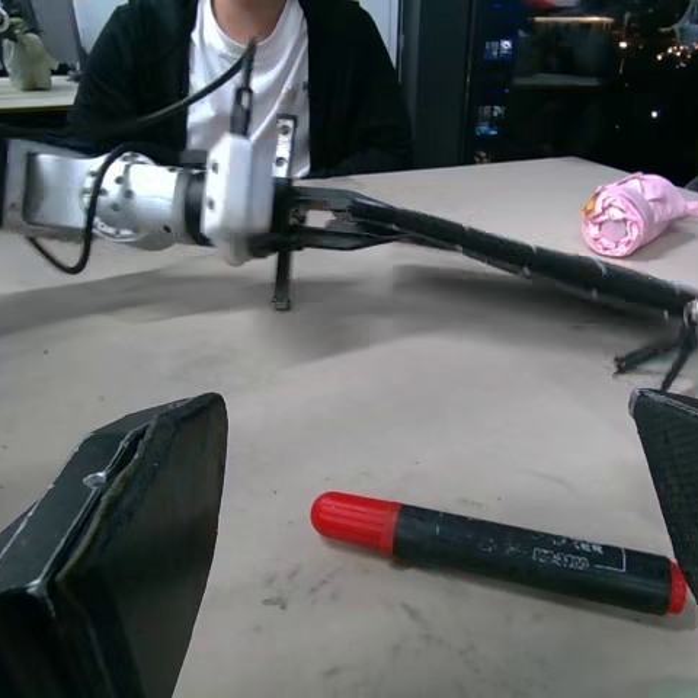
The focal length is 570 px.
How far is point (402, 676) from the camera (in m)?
0.168
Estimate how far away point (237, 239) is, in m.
0.307
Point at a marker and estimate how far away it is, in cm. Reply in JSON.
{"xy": [500, 543], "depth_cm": 19.3}
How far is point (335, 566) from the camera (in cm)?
20.3
